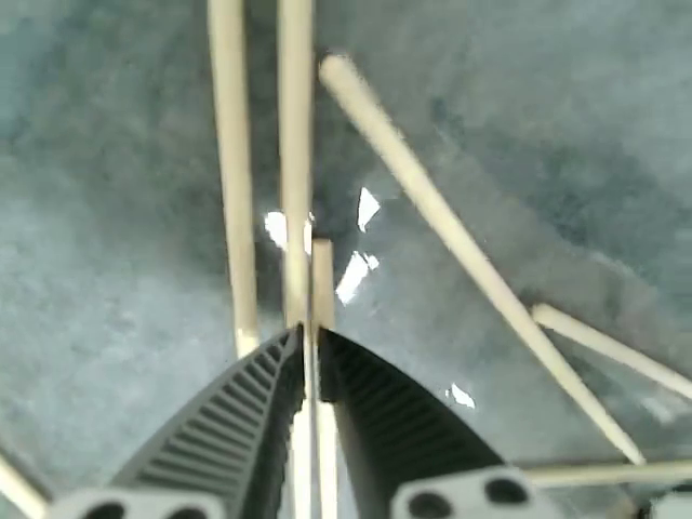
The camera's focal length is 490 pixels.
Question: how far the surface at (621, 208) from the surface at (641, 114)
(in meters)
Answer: My estimate is 0.025 meters.

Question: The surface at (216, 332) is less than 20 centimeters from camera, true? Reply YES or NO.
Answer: YES

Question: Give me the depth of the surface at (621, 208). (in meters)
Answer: Roughly 0.126 meters.

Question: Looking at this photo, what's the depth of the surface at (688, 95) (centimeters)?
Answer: 11.1 centimeters or so.

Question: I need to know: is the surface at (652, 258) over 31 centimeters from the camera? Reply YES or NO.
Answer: NO

